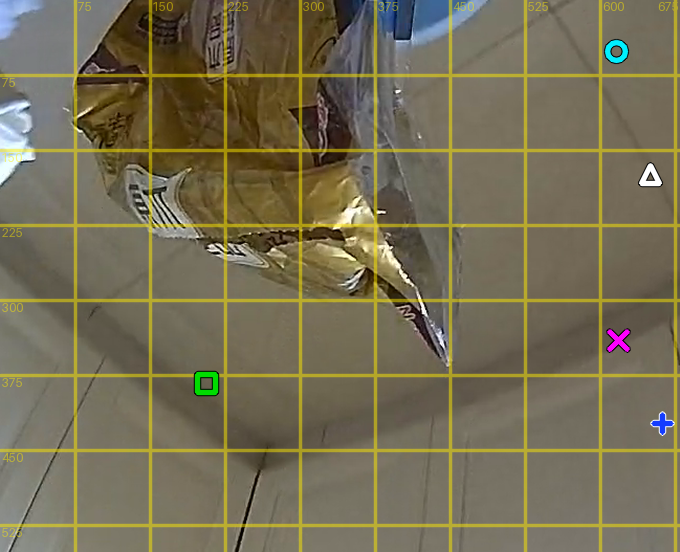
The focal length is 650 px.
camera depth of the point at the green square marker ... 1.268 m
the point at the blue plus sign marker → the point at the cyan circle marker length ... 0.485 m
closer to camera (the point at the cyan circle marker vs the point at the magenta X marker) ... The point at the cyan circle marker
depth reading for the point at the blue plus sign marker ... 0.768 m
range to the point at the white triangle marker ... 0.799 m
